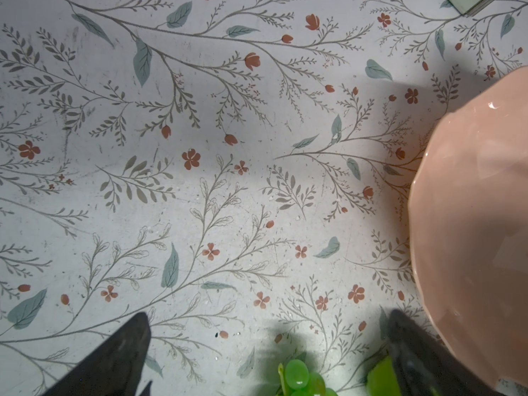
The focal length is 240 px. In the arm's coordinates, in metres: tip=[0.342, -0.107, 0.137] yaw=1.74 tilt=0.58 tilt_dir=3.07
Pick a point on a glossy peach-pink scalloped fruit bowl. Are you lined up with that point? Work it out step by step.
Glossy peach-pink scalloped fruit bowl: at (509, 199)
Where the gripper would land: (242, 261)
Offset right in the image ≈ 0.273 m
Offset up in the image ≈ 0.054 m
Image right, in the arm's axes = (cos(yaw), sin(yaw)) = (cos(1.74), sin(1.74)) = (-0.168, 0.986)
Image up, in the arm's axes = (-sin(yaw), cos(yaw)) = (-0.986, -0.168)
Move = offset right * image right + offset up * image up = 0.273 * (-0.168, 0.986) + 0.054 * (-0.986, -0.168) = (-0.099, 0.260) m
New position = tip + move = (0.342, -0.107) + (-0.099, 0.260) = (0.243, 0.153) m
Distance to move = sqrt((-0.099)^2 + 0.260^2) = 0.278 m
Lined up (within 0.02 m)? 0.278 >= 0.02, so no
